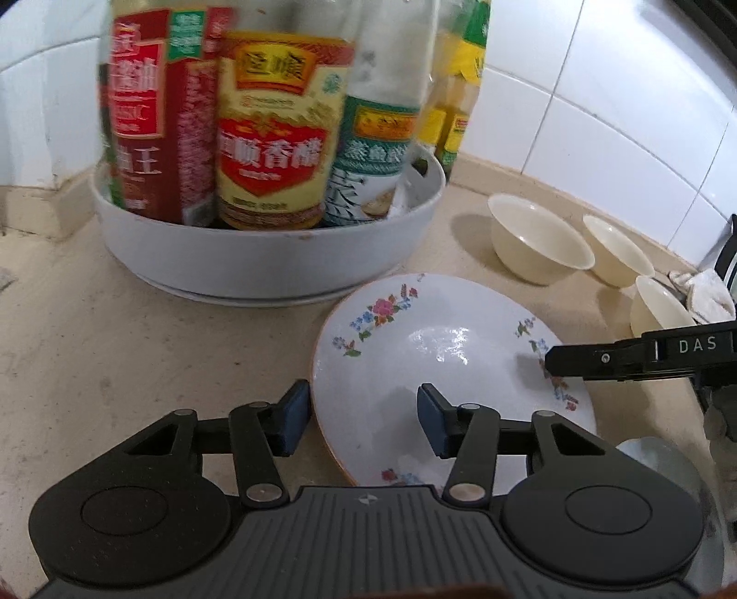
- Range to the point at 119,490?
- 5.0cm
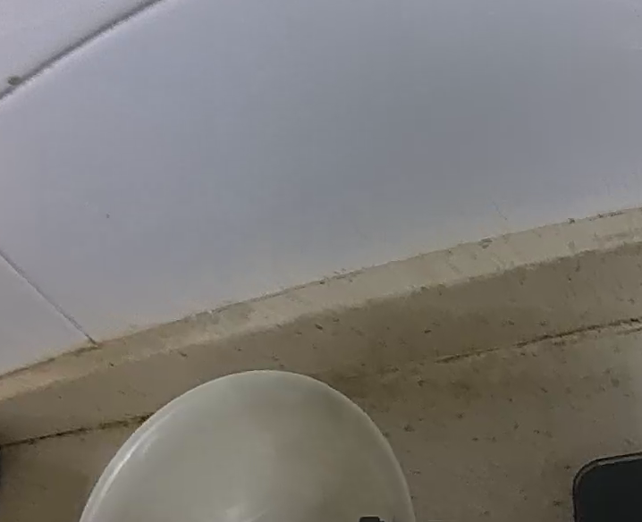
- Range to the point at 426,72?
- 19.0cm
